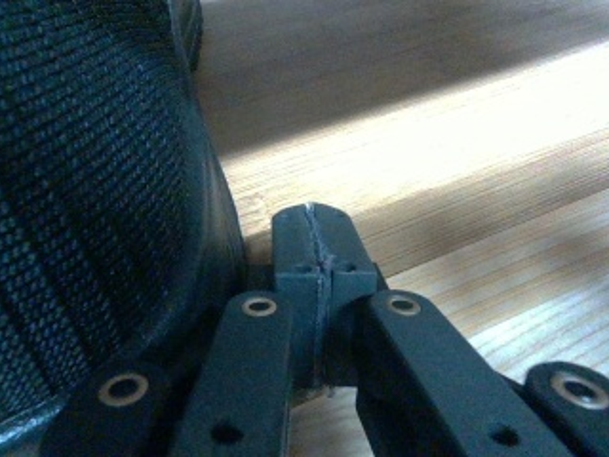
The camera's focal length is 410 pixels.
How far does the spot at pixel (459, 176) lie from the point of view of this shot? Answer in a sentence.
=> Its depth is about 13.9 centimetres.
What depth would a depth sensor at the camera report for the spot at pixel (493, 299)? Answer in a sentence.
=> The camera is 11.6 centimetres from the spot at pixel (493, 299).
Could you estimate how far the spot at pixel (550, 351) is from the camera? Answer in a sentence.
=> The camera is 11.2 centimetres from the spot at pixel (550, 351).
